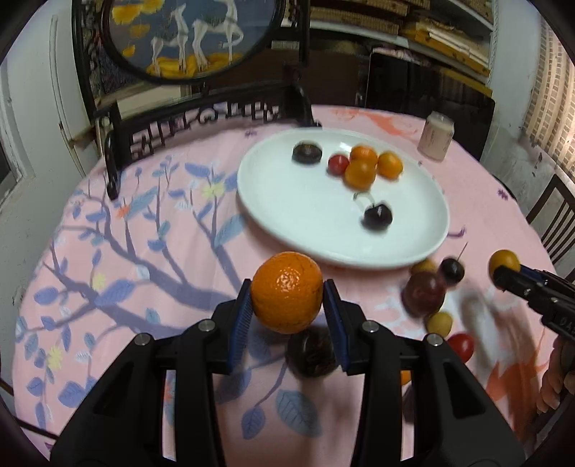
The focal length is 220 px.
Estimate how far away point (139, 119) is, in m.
0.270
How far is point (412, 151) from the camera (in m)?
0.377
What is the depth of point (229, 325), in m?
0.078
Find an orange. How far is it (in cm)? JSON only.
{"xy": [286, 292], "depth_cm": 10.6}
